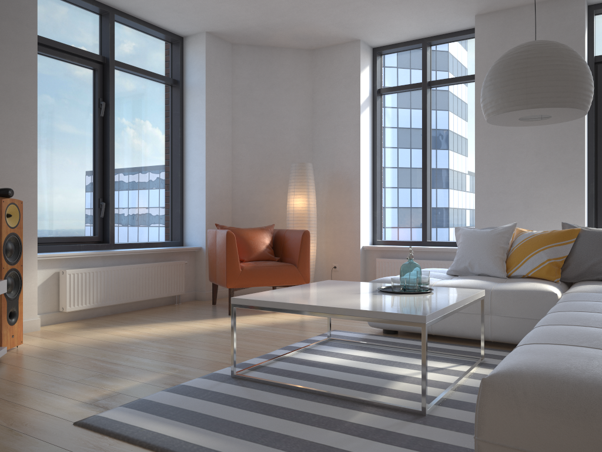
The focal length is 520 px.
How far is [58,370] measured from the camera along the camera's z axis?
301 cm

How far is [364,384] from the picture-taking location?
2.71m

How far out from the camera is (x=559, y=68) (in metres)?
2.75

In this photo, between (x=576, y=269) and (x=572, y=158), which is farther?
(x=572, y=158)

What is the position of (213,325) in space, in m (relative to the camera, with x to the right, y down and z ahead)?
(-0.74, 0.83, 4.36)

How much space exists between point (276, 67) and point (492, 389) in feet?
17.9

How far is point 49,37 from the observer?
4.74 metres

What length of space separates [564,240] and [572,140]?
144 cm

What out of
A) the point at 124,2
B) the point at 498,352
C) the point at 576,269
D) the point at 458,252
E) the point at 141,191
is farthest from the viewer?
the point at 141,191

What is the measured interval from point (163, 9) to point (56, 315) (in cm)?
311

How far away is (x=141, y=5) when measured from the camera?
5.11 m

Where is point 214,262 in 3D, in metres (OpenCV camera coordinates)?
(-0.86, 0.36, 5.22)

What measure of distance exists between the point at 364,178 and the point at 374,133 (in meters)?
0.61

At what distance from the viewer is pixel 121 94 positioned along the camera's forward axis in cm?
542

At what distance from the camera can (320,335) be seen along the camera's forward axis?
395 centimetres

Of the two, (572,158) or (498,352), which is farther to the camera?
(572,158)

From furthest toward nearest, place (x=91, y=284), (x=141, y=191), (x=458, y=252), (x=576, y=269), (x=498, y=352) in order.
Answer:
(x=141, y=191), (x=91, y=284), (x=458, y=252), (x=576, y=269), (x=498, y=352)

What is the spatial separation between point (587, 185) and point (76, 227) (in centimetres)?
492

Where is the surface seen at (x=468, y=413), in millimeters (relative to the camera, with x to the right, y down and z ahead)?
(733, 820, 2284)

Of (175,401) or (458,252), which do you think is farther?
(458,252)

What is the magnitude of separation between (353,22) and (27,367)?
4.46 meters

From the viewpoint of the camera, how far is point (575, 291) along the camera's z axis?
3.30 metres

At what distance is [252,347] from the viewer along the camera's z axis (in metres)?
3.58
